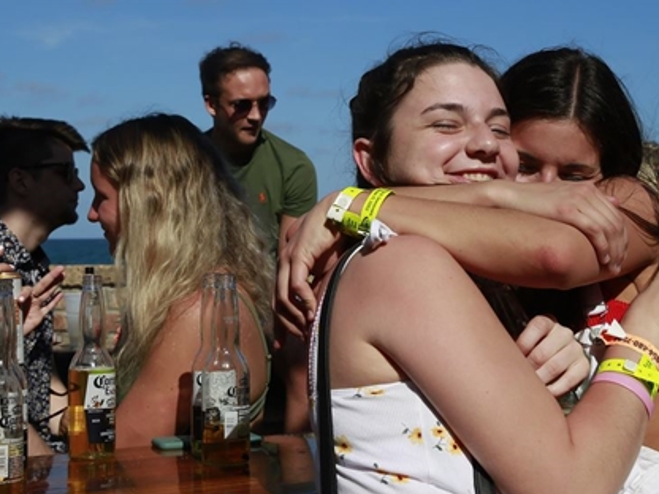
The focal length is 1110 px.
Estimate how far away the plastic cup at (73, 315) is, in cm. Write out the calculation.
Edge pixels: (72, 289), (72, 349)
True size: about 23.7 cm
Size in pixels = 349 - 289 = 60 px
Depth = focal length * true size / size in pixels = 1110 * 23.7 / 60 = 438.4 cm
